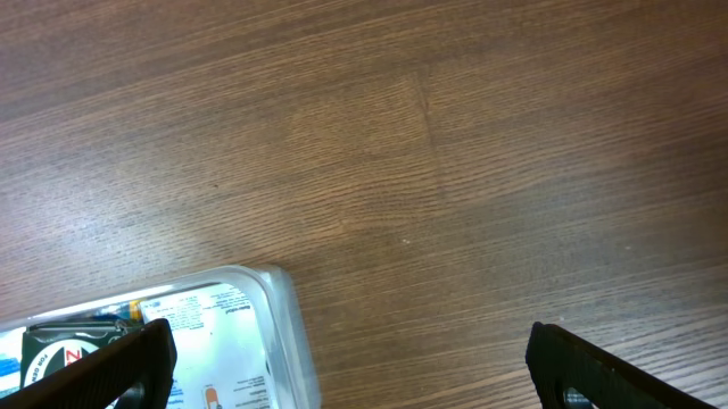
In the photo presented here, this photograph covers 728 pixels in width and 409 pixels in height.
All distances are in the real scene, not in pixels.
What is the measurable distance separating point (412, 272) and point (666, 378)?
7.46 inches

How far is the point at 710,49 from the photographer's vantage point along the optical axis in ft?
0.859

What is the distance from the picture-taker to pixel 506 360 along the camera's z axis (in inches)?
10.04

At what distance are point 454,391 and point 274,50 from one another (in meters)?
0.274

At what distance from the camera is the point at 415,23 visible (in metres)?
0.267

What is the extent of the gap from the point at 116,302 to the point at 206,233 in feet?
0.269

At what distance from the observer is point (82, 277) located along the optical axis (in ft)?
0.865

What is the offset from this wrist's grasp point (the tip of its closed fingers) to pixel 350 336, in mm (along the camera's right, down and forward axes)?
(-7, 59, 163)

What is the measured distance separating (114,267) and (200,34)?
0.181 metres

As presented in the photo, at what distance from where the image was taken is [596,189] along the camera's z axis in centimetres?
25.9

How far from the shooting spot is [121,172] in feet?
0.874

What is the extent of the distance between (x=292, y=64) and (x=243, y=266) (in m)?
0.150

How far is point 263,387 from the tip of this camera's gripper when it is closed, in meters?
0.149

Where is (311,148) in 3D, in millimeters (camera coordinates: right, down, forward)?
(-35, -39, 264)

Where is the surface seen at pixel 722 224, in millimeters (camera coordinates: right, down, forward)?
(253, 15, 256)

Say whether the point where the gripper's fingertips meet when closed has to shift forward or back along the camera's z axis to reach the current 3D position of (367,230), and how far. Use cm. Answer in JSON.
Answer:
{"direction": "forward", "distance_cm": 16.6}

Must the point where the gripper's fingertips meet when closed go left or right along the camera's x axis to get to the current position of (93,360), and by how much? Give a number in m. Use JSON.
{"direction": "left", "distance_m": 0.050}

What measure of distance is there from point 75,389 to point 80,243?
0.838 feet

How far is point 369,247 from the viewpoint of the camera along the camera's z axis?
260 mm

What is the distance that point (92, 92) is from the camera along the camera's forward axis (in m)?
0.270

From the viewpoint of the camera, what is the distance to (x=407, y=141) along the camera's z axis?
0.263 meters

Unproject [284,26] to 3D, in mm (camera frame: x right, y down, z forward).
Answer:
(-55, -129, 268)
